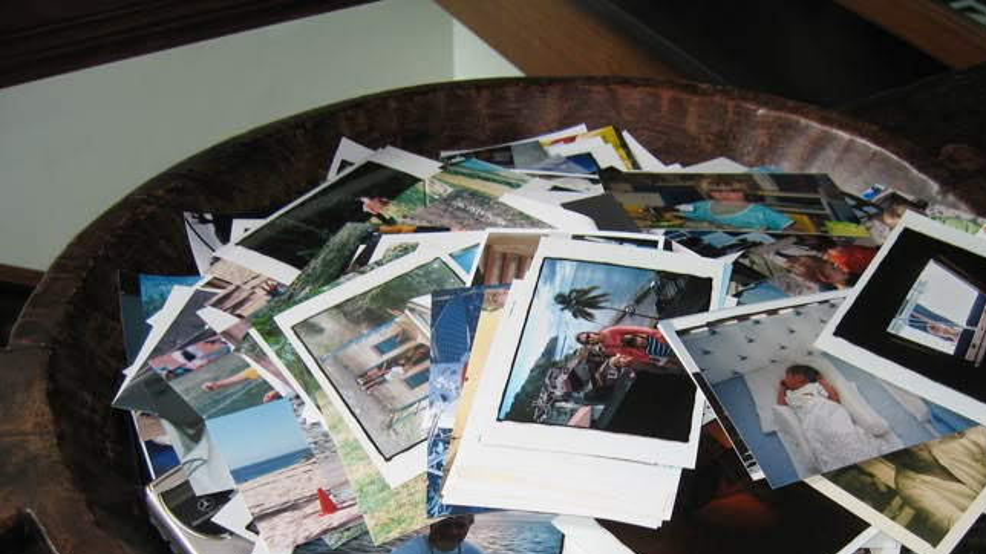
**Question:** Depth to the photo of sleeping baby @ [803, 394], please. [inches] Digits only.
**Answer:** 21.4

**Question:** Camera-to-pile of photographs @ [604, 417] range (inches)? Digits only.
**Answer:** 20.8

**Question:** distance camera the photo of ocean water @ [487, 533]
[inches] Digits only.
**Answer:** 20.2

